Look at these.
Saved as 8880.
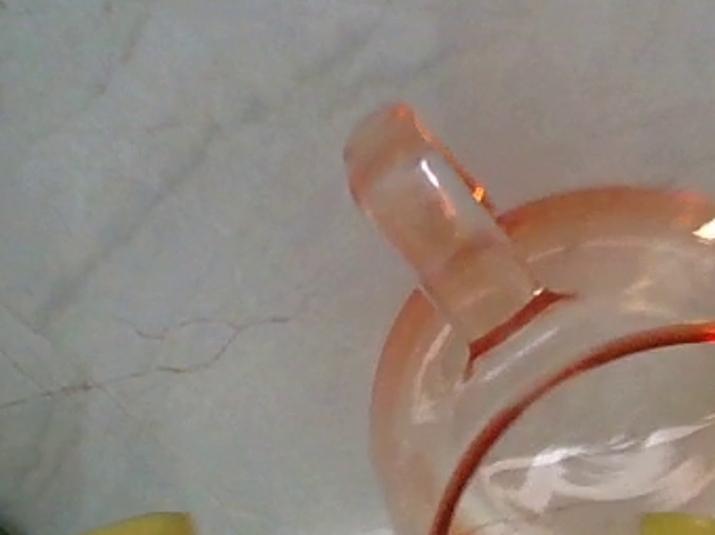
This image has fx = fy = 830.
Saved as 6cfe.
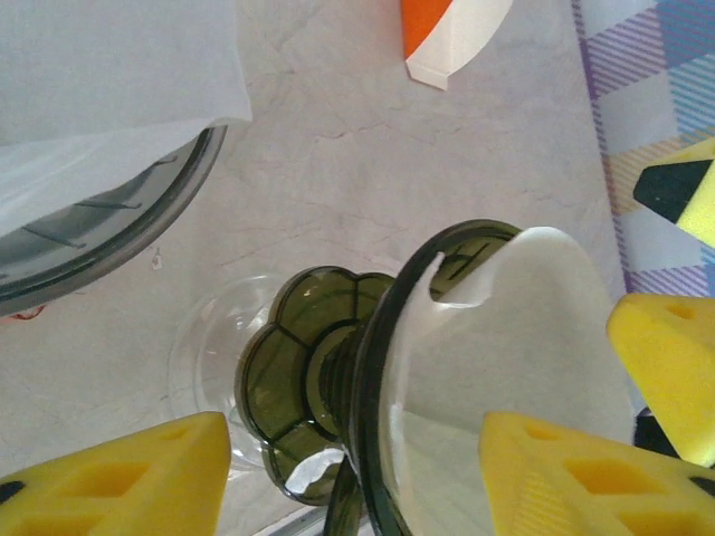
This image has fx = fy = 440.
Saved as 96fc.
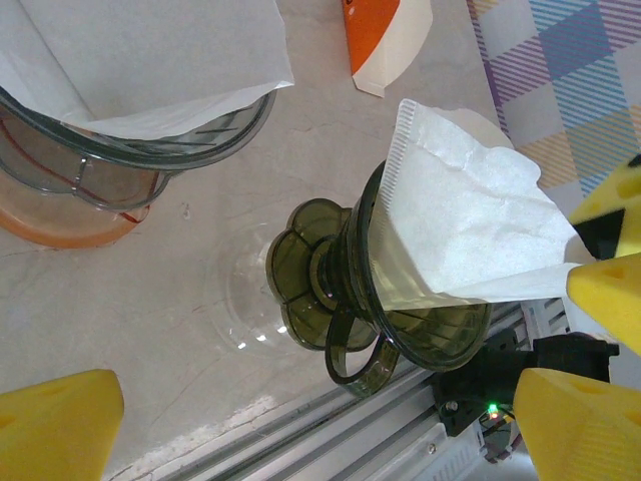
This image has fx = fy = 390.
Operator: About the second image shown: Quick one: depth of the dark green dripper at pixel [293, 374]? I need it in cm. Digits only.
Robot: 16.3
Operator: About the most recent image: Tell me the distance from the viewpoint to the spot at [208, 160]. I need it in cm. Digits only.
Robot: 13.4
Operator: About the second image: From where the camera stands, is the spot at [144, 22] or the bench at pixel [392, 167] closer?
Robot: spot at [144, 22]
